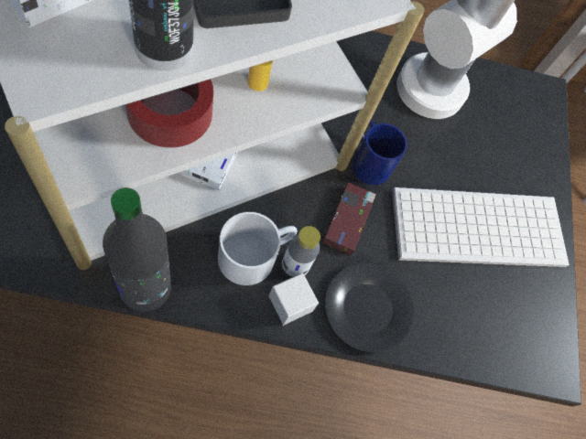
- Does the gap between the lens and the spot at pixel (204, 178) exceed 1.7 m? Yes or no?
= No
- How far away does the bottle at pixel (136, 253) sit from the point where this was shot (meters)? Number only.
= 0.676
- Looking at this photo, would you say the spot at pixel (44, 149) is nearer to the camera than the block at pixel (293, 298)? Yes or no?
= Yes
